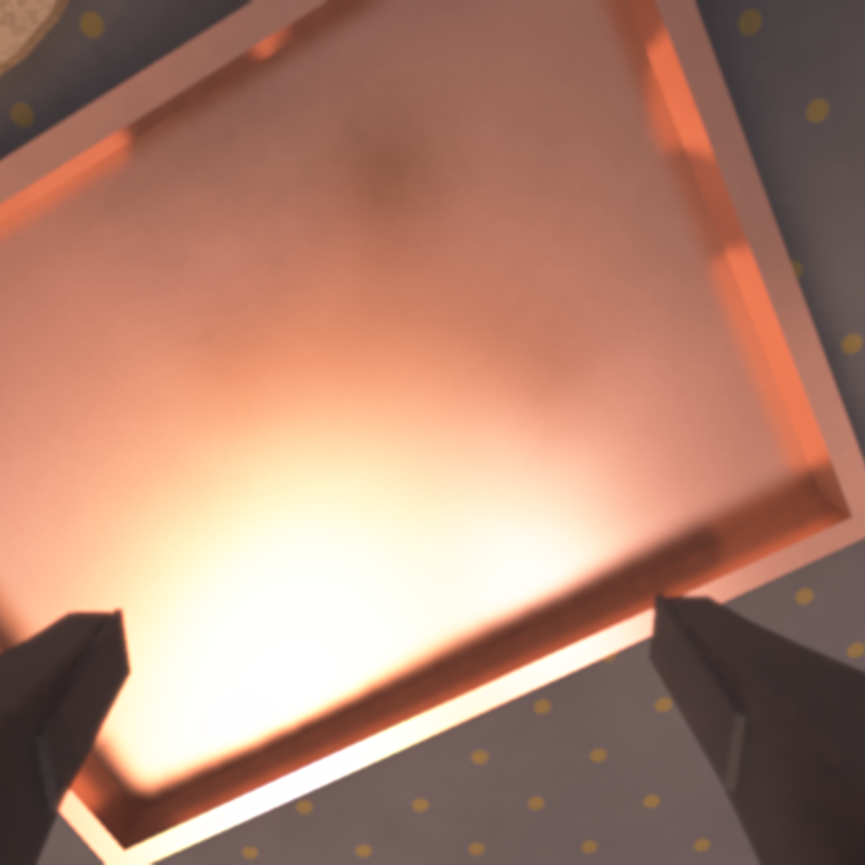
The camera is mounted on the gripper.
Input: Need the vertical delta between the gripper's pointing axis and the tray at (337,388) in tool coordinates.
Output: 0.025 m up
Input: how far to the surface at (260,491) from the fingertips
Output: roughly 0.059 m
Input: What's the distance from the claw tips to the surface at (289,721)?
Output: roughly 0.082 m
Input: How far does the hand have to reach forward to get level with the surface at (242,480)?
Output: roughly 0.052 m
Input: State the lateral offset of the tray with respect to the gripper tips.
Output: 0.010 m to the left
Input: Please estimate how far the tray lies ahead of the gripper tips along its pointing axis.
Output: roughly 0.051 m
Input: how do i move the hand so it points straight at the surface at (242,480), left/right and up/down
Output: 0.031 m to the left, 0.005 m up
